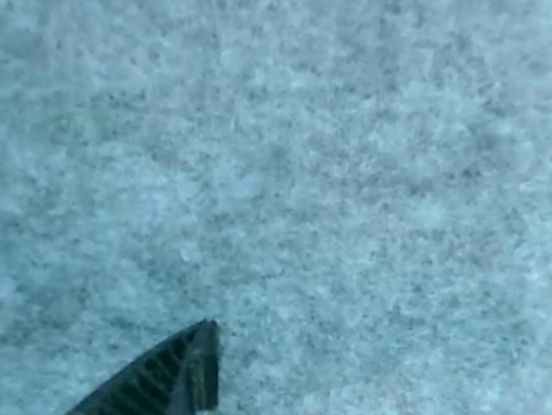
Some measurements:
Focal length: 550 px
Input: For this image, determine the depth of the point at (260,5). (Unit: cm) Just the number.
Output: 11.5
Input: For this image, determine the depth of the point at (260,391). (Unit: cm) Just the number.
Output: 11.7
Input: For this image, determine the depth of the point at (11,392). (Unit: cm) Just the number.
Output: 11.0
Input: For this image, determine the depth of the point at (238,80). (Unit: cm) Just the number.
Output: 11.5
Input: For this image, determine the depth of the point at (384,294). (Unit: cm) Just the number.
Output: 12.0
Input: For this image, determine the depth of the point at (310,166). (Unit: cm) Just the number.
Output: 11.8
